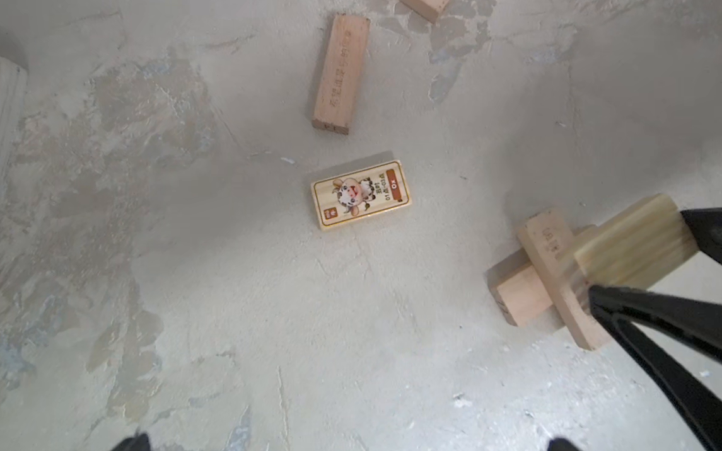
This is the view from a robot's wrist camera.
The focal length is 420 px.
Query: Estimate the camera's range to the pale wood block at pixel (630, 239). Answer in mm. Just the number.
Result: 198
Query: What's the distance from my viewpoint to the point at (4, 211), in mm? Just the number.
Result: 265
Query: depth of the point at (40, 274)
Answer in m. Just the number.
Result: 0.263
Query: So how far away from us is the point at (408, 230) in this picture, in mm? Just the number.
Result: 280
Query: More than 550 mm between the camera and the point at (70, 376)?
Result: no
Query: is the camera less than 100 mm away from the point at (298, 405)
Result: no
